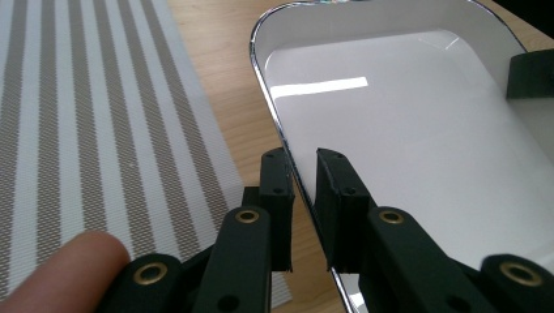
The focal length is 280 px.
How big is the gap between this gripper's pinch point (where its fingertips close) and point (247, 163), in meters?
0.090

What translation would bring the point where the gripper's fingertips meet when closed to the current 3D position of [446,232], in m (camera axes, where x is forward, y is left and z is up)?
(0.025, -0.074, -0.030)

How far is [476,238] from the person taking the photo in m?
0.140

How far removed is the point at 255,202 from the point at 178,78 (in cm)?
19.0

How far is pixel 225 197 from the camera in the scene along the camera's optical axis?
0.180 metres

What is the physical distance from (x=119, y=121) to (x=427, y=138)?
0.208m

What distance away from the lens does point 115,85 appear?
225mm

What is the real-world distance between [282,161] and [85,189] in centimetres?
14.2

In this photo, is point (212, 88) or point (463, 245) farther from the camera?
point (212, 88)

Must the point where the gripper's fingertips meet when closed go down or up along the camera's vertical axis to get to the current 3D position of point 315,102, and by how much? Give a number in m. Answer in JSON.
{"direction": "up", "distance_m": 0.040}

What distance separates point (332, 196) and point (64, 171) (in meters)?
0.177

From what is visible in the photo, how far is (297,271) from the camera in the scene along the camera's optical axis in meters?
0.160

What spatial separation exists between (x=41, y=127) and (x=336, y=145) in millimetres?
198

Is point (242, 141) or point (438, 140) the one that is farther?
point (242, 141)

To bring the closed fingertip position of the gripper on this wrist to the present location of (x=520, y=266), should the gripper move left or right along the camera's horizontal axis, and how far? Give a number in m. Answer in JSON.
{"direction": "right", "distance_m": 0.038}

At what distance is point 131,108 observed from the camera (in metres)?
0.213

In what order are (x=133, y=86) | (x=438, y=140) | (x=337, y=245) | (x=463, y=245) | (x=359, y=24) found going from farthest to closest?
(x=133, y=86) > (x=359, y=24) > (x=438, y=140) > (x=463, y=245) > (x=337, y=245)

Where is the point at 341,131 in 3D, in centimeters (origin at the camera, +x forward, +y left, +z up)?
(16.5, -3.7, 1.5)

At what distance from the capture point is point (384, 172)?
0.509 ft

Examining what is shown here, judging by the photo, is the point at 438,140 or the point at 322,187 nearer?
the point at 322,187

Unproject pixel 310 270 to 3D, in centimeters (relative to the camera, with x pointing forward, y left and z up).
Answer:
(16.1, -1.9, -6.5)

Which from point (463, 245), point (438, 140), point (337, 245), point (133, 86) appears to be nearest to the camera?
point (337, 245)

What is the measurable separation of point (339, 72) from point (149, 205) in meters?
0.145

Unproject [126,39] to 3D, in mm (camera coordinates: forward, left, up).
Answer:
(260, 139, 108)

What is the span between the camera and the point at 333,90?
0.580 feet

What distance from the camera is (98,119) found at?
20.3 centimetres

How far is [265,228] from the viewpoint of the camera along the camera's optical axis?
0.214ft
